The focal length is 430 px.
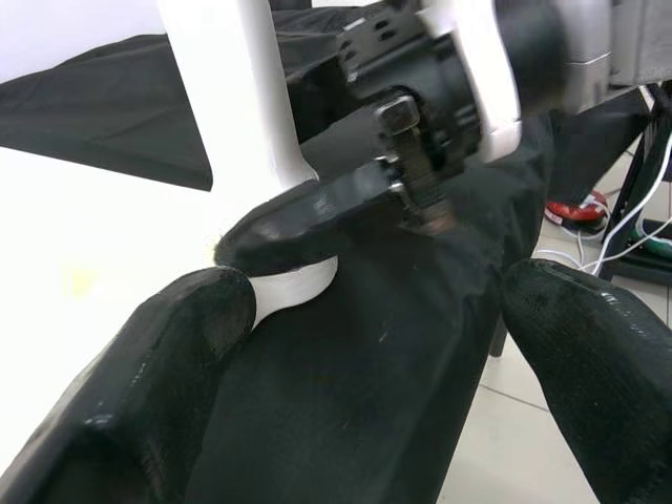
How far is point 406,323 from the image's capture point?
0.188 meters

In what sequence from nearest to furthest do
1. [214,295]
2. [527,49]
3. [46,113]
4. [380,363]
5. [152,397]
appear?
[152,397]
[214,295]
[527,49]
[380,363]
[46,113]

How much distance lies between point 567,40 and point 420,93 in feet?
0.145

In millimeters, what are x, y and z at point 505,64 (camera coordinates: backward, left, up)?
(-124, -48, 53)

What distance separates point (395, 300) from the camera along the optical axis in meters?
0.199

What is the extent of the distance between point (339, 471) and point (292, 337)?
61 millimetres

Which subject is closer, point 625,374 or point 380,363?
point 625,374

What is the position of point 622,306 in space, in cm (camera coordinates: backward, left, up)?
(-7.0, -4.7, -0.9)

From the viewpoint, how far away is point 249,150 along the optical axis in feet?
0.526

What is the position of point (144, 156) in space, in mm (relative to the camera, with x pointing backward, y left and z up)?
(-320, 144, 68)

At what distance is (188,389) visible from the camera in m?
0.067

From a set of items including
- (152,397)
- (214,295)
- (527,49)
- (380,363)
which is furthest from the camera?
(380,363)

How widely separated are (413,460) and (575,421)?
84 millimetres

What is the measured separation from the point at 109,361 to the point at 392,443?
0.114 meters

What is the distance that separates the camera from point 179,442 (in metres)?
0.064

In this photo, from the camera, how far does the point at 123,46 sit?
1.879 ft

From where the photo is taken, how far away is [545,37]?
123mm

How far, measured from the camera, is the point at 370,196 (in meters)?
0.134

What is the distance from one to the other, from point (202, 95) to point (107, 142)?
0.816 ft

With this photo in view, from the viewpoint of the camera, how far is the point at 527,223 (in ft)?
0.809

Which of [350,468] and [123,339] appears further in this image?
[350,468]

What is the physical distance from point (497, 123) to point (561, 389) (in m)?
0.080

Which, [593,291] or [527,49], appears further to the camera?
[527,49]
